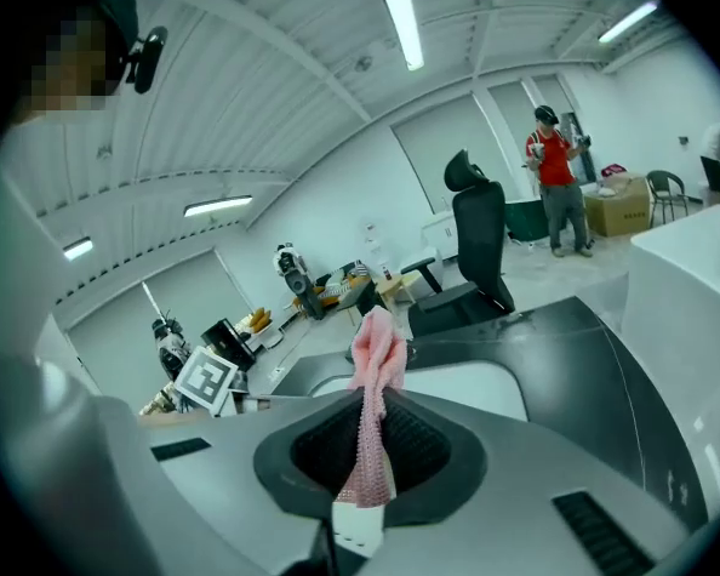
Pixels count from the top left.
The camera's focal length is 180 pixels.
Operator: distance from camera to the point at 531,395 in meters?
Robot: about 0.16 metres
Operator: Tell me how far into the scene the point at 349,159 sits, measured from the camera. I need it in meters.
Robot: about 2.91 metres
Operator: Report the depth difference of the point at 435,148 with respect to the point at 335,405. I need it in meters.
Robot: about 2.42 metres
Operator: Depth of the point at 241,258 from the viewer in meters?
Robot: about 3.89 metres
Operator: Can you tell how far the point at 420,171 is from the camera in meters?
Robot: about 2.74 metres
Operator: What's the distance to the point at 222,180 from the camera position in meters?
Robot: about 2.11 metres
